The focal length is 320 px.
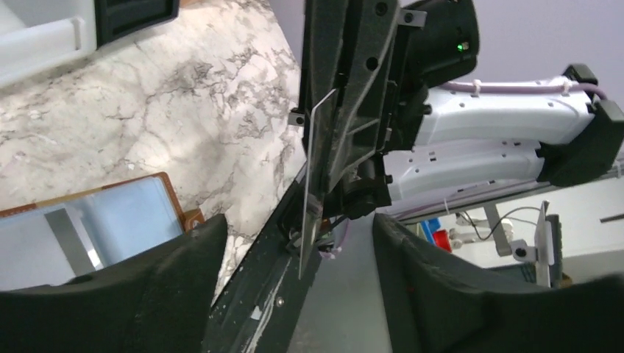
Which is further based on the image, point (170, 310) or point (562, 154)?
point (562, 154)

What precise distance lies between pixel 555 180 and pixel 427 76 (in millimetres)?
243

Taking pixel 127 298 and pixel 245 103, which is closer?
pixel 127 298

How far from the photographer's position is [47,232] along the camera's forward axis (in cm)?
20.2

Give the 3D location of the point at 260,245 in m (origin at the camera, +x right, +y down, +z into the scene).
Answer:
(-0.070, 0.083, 0.405)

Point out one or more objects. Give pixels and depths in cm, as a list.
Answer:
- credit card (316,169): 17.0 cm

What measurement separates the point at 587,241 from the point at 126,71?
3.38 meters

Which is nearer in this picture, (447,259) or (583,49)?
(447,259)

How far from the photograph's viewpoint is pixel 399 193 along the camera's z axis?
0.44 metres

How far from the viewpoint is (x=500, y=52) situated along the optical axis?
0.61 metres

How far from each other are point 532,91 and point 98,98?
0.43 metres

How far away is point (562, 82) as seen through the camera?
0.35 metres

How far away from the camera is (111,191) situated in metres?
0.24

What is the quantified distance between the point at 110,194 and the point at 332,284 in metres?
0.39

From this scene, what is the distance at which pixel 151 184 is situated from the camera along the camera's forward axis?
0.892 feet

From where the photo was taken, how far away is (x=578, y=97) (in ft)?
1.10

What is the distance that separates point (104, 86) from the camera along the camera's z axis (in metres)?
0.28

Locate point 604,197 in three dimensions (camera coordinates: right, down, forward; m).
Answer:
(2.184, 0.127, 2.379)
